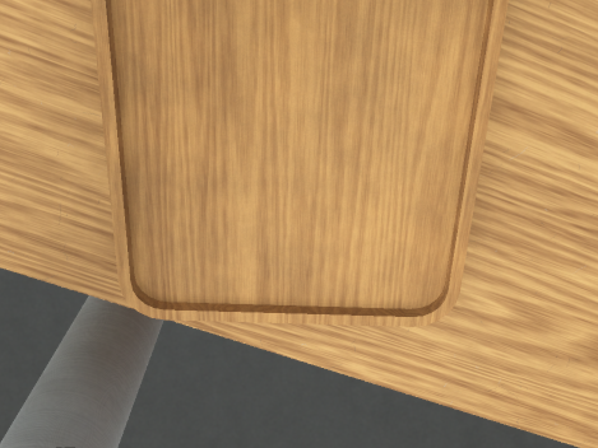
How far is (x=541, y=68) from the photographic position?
1.159 feet

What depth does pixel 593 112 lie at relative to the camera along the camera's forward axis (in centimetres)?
36.4

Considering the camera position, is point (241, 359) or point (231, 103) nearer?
point (231, 103)

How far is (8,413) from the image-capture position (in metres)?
1.439

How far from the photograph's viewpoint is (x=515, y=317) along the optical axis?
423 millimetres

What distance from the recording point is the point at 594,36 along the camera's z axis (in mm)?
346

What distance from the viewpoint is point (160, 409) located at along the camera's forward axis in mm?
1434

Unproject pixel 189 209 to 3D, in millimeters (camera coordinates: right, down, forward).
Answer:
(-69, -9, 387)

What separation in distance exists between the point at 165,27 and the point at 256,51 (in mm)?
52

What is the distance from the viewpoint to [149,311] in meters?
0.406

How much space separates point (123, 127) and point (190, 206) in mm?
62

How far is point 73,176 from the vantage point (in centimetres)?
38.1

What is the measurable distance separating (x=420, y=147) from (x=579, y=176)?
0.339ft

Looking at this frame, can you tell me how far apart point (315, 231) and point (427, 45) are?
0.429 feet

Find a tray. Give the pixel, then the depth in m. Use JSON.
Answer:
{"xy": [295, 152], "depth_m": 0.371}

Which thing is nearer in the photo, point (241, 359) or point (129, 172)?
point (129, 172)

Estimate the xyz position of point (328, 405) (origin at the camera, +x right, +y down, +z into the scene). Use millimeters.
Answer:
(68, 422, 1430)
